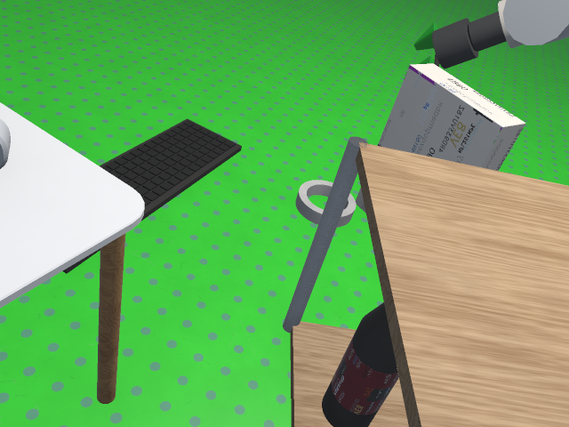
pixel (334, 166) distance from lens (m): 1.046
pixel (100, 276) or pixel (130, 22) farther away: pixel (130, 22)
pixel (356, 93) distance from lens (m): 1.356
